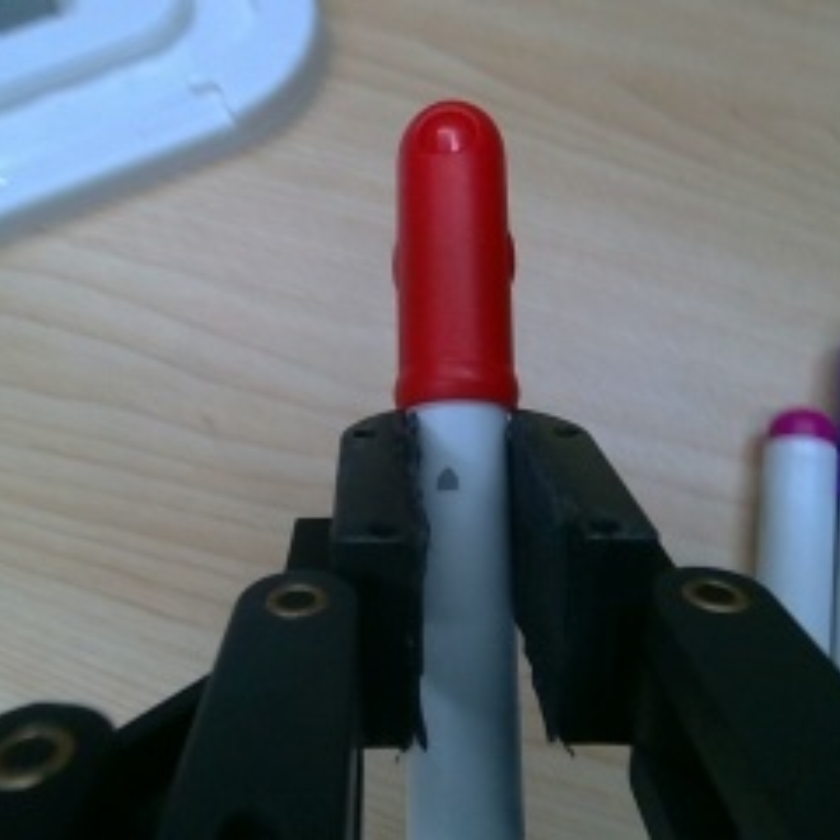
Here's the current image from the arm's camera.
Input: Tell me the width of the red cap near x=453, y=246 in the real world. [centimetres] Tell me briefly.
Output: I'd say 1.8 cm.
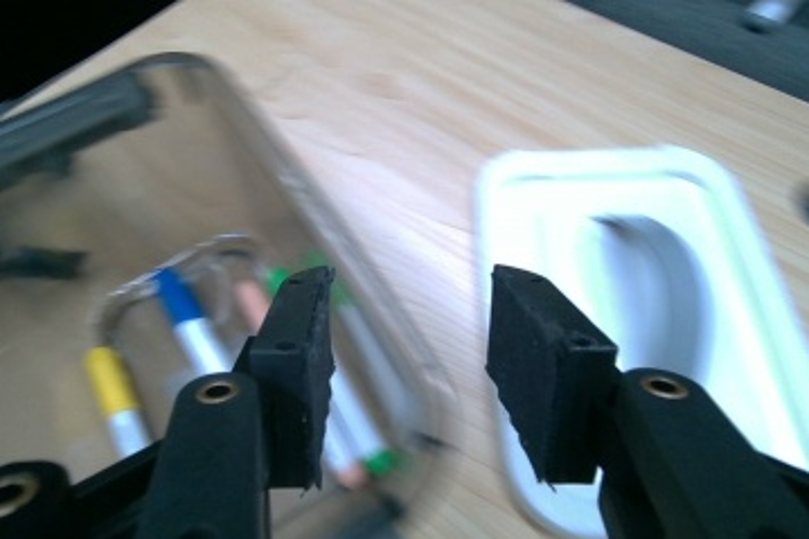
Input: Tell me the width of the yellow cap near x=107, y=375 in the real world. [centimetres] Tell me briefly.
Output: I'd say 1.9 cm.
